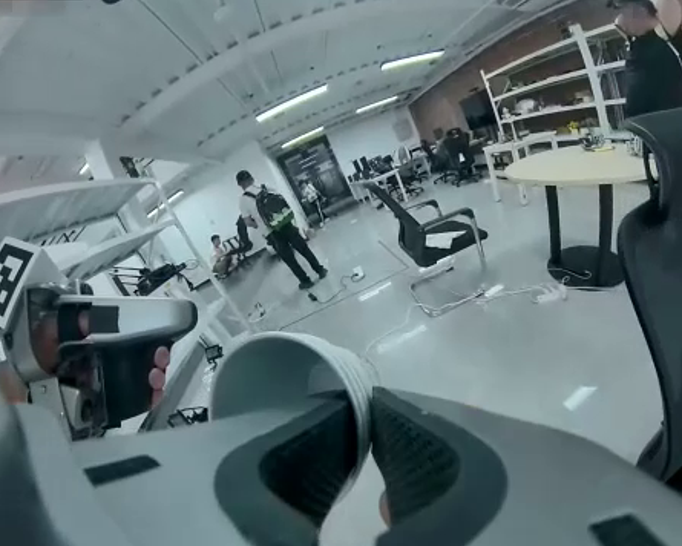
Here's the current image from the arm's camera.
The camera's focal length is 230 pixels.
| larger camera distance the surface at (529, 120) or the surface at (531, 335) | surface at (529, 120) |
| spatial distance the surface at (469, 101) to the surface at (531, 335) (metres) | 4.92 |
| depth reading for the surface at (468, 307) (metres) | 1.37 |
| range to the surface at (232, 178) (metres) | 4.73 |
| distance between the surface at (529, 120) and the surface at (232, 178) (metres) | 5.91 |
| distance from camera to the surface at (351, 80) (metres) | 3.74 |
